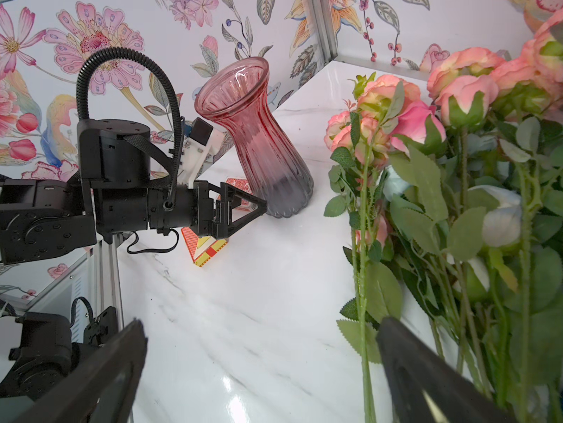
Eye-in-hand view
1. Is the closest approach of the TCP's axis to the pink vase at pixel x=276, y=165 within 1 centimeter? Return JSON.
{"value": false}
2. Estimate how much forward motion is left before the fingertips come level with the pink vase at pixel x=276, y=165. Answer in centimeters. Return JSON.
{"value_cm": 26.2}
